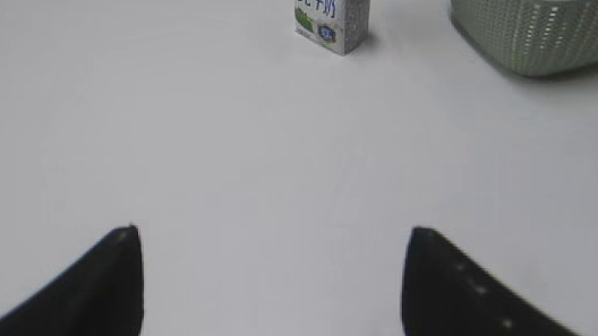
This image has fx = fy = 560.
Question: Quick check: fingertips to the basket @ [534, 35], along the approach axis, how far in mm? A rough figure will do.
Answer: Projected onto the approach axis, the distance from the fingertips to the basket @ [534, 35] comes to 310 mm.

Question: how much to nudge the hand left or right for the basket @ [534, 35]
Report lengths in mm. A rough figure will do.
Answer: The sideways correction needed to align the end effector with the basket @ [534, 35] is 198 mm right.

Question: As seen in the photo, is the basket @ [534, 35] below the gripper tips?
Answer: No.

